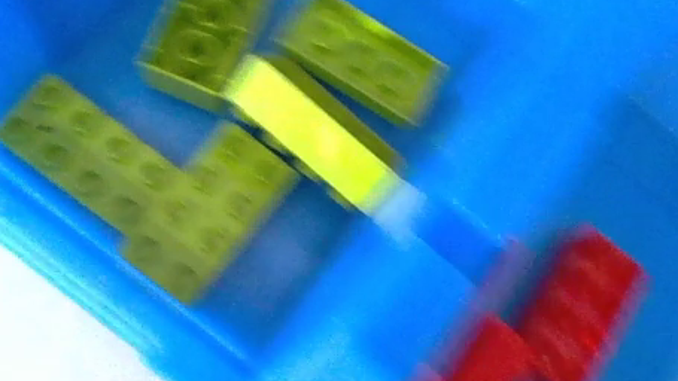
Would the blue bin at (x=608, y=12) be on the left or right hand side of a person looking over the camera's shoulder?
right
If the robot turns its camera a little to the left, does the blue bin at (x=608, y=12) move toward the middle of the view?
no
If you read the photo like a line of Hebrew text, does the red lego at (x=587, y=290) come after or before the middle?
before
